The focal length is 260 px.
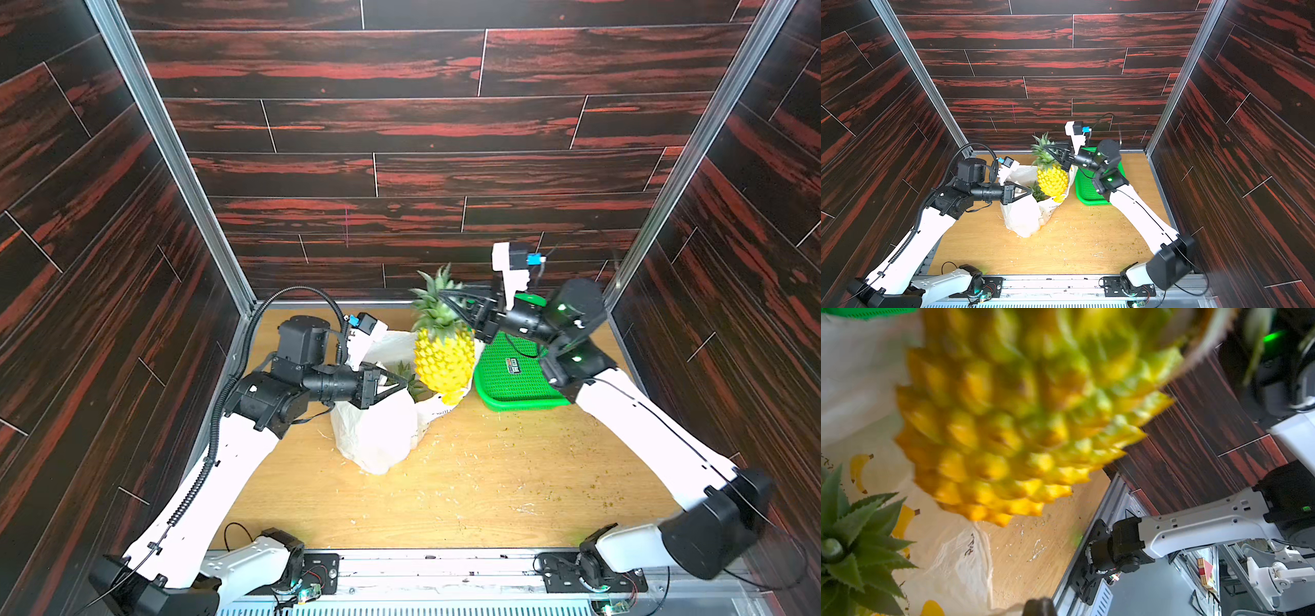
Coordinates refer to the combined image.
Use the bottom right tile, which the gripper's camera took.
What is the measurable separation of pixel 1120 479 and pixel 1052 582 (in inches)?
16.42

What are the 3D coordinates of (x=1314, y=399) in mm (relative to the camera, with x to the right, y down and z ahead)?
(180, -44, 220)

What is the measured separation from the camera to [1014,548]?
18.72 inches

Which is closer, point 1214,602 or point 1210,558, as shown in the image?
point 1214,602

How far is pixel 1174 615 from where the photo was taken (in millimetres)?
757

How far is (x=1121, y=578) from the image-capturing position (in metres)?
0.661

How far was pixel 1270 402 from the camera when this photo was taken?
0.740 feet

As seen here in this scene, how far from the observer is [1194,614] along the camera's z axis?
83.6 cm

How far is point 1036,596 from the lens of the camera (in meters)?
0.471

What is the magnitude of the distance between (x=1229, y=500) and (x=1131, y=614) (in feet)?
1.144

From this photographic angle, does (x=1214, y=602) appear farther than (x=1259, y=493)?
Yes

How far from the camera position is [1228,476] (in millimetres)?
729

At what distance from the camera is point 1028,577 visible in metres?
0.474

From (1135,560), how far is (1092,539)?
0.454 ft

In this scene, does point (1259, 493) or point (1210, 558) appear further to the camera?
point (1210, 558)

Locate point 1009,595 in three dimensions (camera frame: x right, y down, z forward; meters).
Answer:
(-0.102, 0.214, 0.433)

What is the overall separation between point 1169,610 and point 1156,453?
15.95 inches
